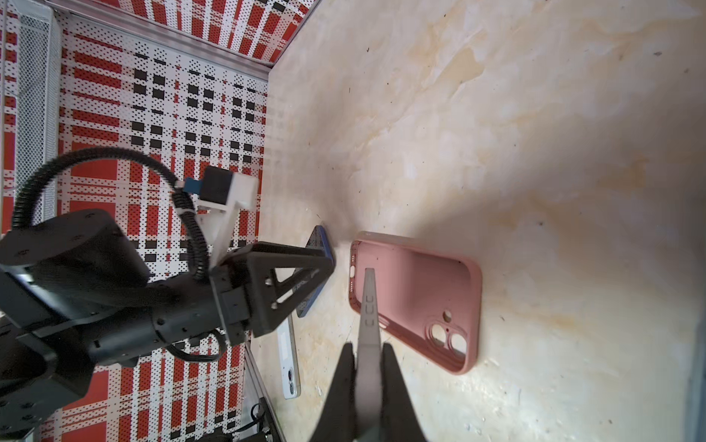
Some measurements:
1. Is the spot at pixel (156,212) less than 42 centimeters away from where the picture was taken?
no
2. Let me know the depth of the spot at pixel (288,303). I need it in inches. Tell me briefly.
Along the camera's viewing axis, the spot at pixel (288,303) is 9.3 inches out.
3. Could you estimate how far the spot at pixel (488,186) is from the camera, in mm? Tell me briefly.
The estimated depth of the spot at pixel (488,186) from the camera is 164 millimeters.
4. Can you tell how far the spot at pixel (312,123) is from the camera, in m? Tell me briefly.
The spot at pixel (312,123) sits 0.413 meters from the camera.
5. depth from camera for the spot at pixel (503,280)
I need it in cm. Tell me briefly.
The distance between the lens and the spot at pixel (503,280) is 15.5 centimeters.
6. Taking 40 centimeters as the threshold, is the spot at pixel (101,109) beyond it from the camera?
yes
